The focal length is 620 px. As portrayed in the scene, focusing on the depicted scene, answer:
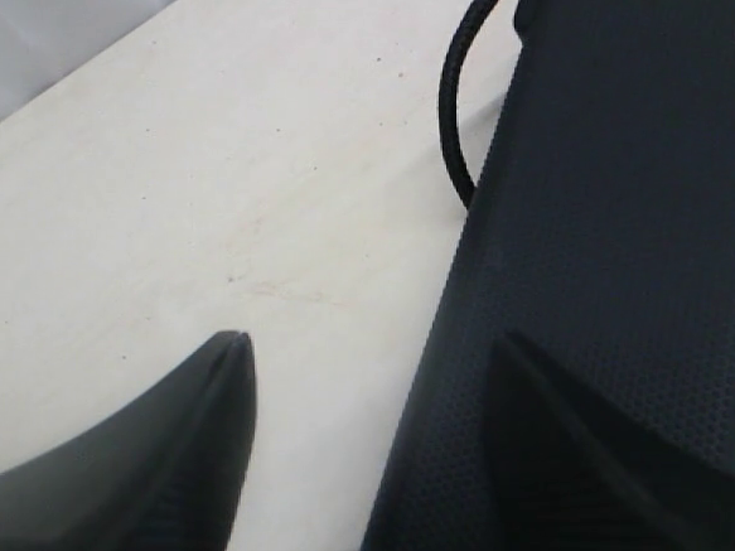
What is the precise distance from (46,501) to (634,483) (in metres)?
0.060

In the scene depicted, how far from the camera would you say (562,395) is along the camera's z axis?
0.299 feet

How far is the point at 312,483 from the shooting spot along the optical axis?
0.187 meters

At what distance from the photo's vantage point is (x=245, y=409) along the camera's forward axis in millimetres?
114

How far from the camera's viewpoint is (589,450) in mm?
76

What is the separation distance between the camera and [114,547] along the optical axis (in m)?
0.061

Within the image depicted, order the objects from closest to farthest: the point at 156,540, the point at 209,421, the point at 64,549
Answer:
the point at 64,549
the point at 156,540
the point at 209,421

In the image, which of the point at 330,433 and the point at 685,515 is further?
the point at 330,433

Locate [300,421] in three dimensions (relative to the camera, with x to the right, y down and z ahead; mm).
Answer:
(-21, 45, 196)

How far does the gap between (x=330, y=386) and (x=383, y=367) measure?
18 mm

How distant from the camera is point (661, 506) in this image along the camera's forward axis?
0.062 metres

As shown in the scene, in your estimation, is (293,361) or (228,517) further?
(293,361)

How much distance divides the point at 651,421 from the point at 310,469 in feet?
0.353

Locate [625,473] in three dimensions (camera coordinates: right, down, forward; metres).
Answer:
(0.029, 0.022, 0.070)

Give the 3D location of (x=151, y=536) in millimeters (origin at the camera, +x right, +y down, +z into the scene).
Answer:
(-24, 29, 71)

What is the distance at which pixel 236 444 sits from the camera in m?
0.109

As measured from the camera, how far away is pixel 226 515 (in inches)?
4.17

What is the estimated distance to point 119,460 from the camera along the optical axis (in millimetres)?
72

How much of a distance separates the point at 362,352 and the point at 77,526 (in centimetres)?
14.6

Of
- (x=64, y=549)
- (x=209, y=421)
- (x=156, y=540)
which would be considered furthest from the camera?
(x=209, y=421)

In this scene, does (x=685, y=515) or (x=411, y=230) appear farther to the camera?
(x=411, y=230)

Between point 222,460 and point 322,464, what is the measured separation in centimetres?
9.2

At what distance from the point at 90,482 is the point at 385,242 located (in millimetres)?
157
